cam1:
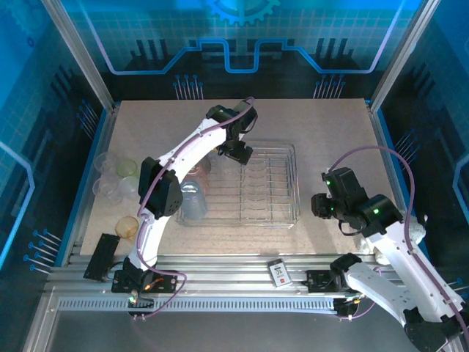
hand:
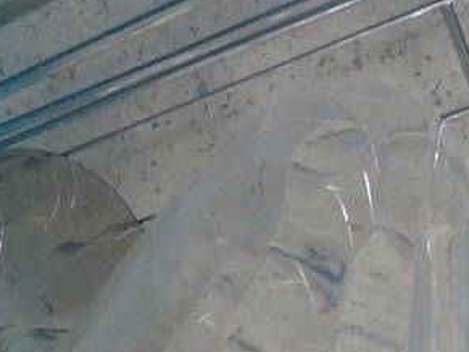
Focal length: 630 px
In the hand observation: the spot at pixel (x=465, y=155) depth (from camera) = 7.9 in
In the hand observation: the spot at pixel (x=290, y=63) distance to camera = 8.2 in
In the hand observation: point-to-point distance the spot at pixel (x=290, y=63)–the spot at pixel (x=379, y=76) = 1.2 in
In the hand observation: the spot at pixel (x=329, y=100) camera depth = 8.0 in
